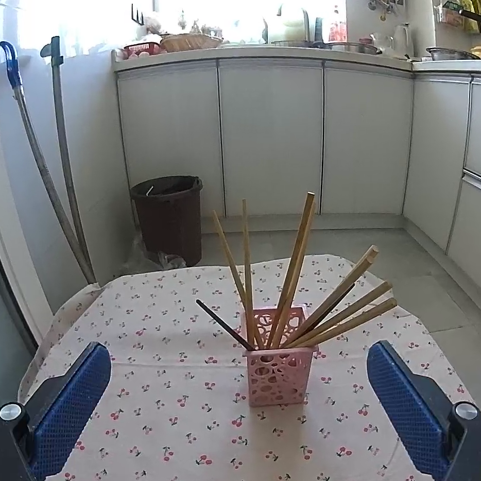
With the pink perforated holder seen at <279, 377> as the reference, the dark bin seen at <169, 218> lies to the left in the picture.
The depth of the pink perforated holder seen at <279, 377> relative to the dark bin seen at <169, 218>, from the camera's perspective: closer.
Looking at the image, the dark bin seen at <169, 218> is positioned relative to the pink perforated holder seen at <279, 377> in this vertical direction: up.
